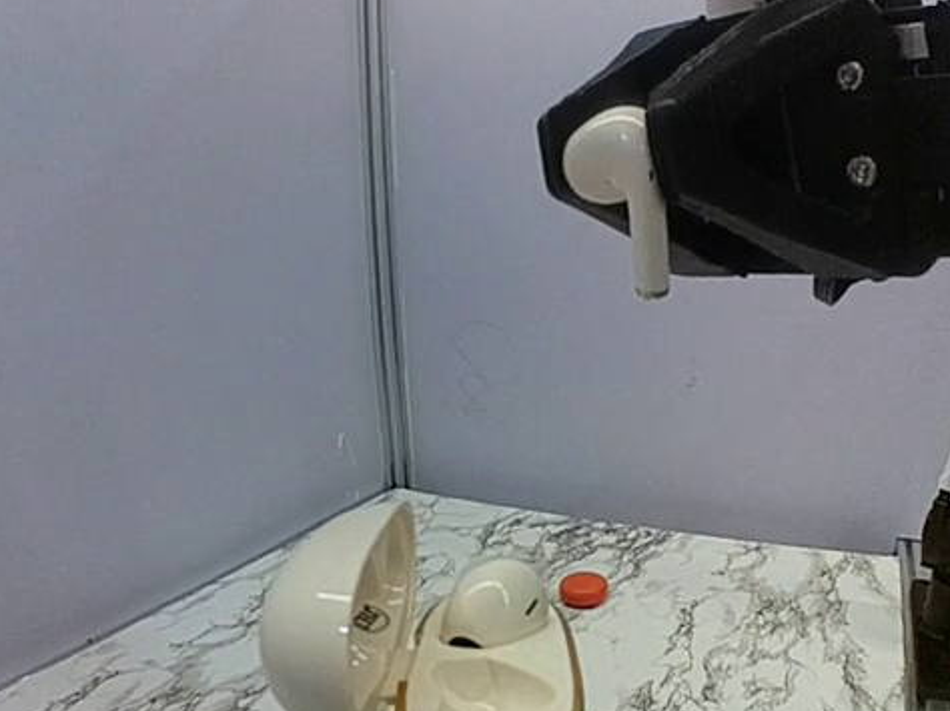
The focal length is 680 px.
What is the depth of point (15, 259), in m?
0.524
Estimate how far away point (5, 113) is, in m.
0.491
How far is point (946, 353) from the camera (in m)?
0.634
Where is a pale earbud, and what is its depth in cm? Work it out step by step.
Pixel: (496, 605)
Endpoints: (447, 603), (548, 603)
Span in the image = 548 - 447 = 101 px
Actual span ~ 1.5 cm
Distance from the camera = focal length * actual span / span in the image = 680 * 1.5 / 101 = 10.1 cm
